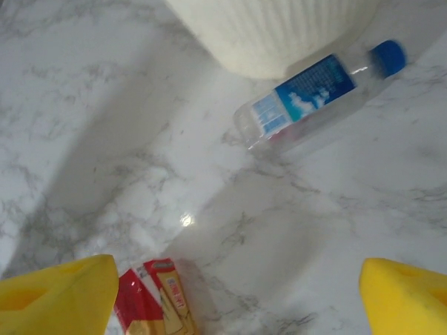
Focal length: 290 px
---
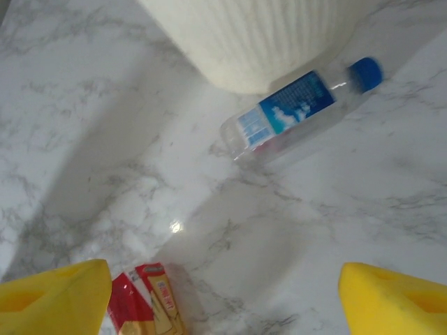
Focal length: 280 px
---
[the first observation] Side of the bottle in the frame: right.
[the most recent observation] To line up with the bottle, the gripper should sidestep right.
